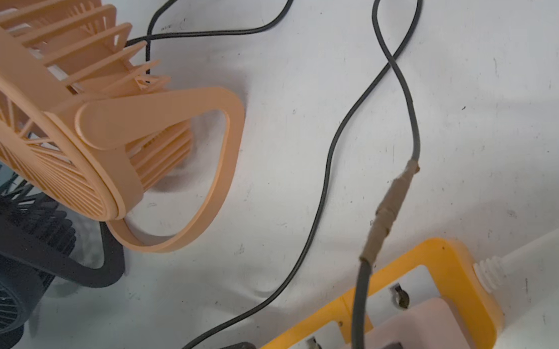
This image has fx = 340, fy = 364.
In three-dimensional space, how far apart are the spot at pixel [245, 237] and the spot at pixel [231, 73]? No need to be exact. 5 inches
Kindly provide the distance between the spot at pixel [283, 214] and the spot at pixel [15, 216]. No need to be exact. 6 inches
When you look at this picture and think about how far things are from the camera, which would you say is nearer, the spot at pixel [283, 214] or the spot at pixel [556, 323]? the spot at pixel [556, 323]
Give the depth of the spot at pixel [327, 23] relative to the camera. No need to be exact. 9 inches
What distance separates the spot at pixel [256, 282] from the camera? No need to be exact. 9 inches
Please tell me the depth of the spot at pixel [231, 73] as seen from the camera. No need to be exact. 11 inches
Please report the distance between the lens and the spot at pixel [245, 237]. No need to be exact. 9 inches
